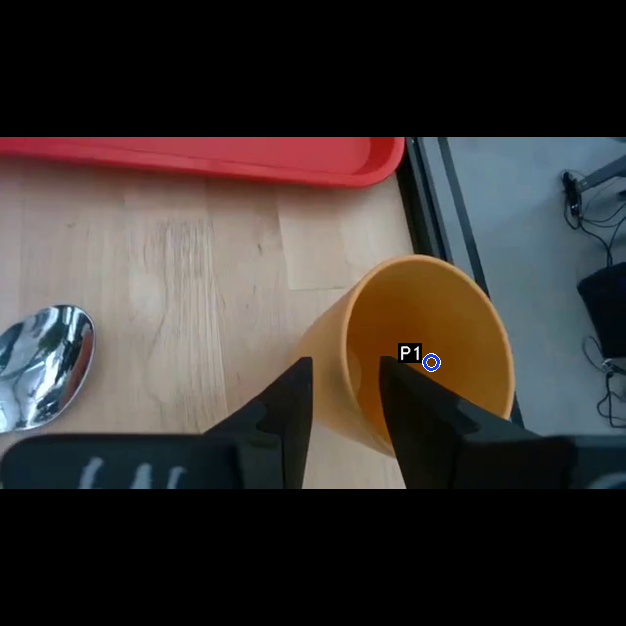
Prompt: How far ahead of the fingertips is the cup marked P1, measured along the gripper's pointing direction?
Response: 3.6 cm

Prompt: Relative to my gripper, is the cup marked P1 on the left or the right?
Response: right

